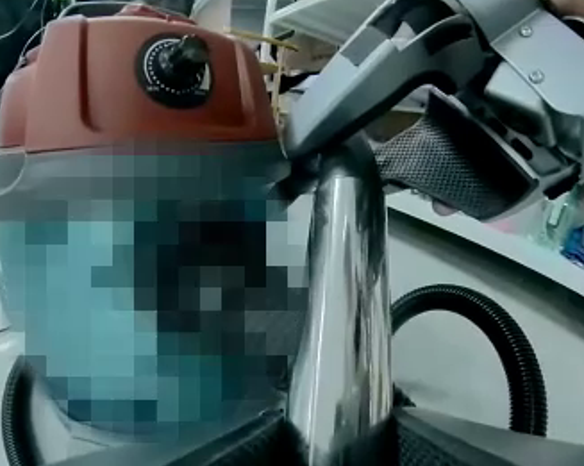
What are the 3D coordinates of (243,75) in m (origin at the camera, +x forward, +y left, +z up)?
(0.187, 0.036, 0.113)

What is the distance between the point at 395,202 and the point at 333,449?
0.93 meters

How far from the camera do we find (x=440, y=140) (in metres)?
0.14

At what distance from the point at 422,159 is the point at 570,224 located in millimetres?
758

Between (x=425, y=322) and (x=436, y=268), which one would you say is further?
(x=436, y=268)

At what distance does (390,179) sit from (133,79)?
0.16m

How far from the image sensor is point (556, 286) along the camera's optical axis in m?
0.57

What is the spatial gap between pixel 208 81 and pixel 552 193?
0.21m

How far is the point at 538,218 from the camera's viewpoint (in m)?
0.57

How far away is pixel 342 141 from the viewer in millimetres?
155

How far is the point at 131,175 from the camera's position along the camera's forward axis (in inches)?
5.33

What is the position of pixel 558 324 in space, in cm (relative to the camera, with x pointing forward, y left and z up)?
(48.9, -70.7, -21.7)

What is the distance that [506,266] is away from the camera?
0.72m

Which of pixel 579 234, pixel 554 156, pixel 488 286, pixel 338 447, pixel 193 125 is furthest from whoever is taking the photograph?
pixel 488 286

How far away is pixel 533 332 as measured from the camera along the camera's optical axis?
0.49 metres

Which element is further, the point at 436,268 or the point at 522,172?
the point at 436,268

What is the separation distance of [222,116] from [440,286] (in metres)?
0.32

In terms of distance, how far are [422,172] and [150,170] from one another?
0.499 ft

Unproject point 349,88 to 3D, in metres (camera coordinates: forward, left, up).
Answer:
(0.131, -0.027, 0.074)

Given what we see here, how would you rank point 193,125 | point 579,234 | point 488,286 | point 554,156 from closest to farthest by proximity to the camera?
point 554,156 → point 193,125 → point 579,234 → point 488,286

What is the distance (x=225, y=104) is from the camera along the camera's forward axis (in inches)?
6.66

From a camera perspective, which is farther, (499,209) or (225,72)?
(225,72)

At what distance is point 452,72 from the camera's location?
0.12m
